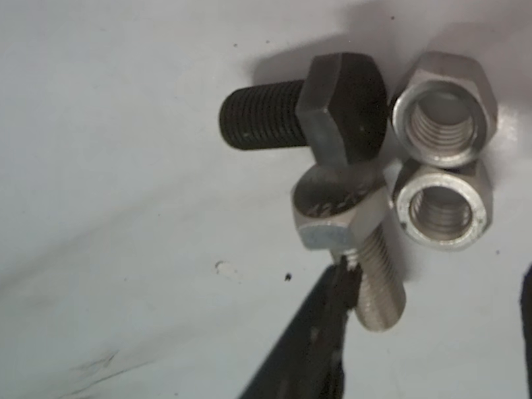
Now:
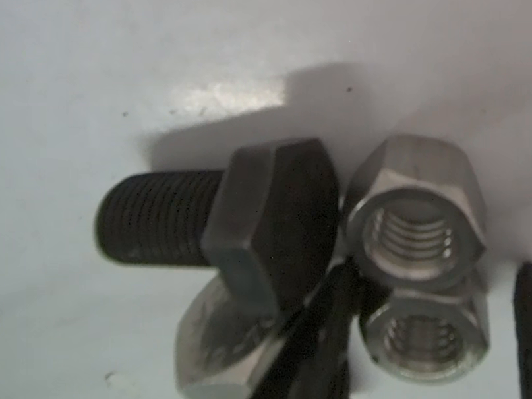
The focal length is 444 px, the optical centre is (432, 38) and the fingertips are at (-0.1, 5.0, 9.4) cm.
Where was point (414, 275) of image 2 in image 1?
[440, 158]
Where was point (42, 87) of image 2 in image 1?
[180, 27]
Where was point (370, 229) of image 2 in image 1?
[410, 120]
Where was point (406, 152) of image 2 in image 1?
[434, 60]
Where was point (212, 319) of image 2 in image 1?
[318, 184]
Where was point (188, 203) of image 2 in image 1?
[282, 98]
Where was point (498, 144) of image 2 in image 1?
[506, 57]
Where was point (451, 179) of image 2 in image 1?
[467, 75]
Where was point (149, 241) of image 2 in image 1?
[258, 127]
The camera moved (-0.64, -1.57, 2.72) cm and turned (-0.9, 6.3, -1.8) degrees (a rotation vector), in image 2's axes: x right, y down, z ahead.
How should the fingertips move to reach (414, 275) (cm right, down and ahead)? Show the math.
Same point in image 1: (440, 158)
Lens distortion: small
Without the rotation = (440, 158) rotated by (0.9, -6.3, 1.8) degrees = (387, 150)
Shift in y = 150 - 275 = -125 px
Pixels from centre = 150 - 38 = 112 px
Depth = (focal length * move down - pixels from centre * move ahead) / shift = (444 * (-1.57) - 112 * 2.72) / (-125) = (-697.08 - 304.64) / (-125) = -1001.72 / (-125) = 8.0 cm
Right of the camera: about -0.3 cm
Down from the camera: about 4.0 cm
From the fingertips = (right, down, depth) - fingertips = (-0.3, 4.0, 8.0) - (-0.1, 5.0, 9.4) = (-0.2, -1.0, -1.4) cm
If I closed now, would that point be between the fingertips? maybe
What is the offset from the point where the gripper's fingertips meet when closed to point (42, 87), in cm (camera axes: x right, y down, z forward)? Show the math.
Same point in image 1: (180, 27)
Lens distortion: small
Without the rotation = (180, 27) rotated by (0.9, -6.3, 1.8) degrees = (111, 10)
Shift in y = 10 - 87 = -77 px
Pixels from centre = 10 - 38 = -28 px
Depth = (focal length * move down - pixels from centre * move ahead) / shift = (444 * (-1.57) - (-28) * 2.72) / (-77) = (-697.08 - (-76.16)) / (-77) = -620.92 / (-77) = 8.1 cm
Right of the camera = (x - centre x) * depth / focal length = (42 - 432) * 8.1 / 444 = -7.1 cm
Down from the camera = (y - centre y) * depth / focal length = (87 - 38) * 8.1 / 444 = 0.9 cm
From the fingertips = (right, down, depth) - fingertips = (-7.1, 0.9, 8.1) - (-0.1, 5.0, 9.4) = (-7.0, -4.1, -1.3) cm
If I closed now, would that point be between the fingertips? no
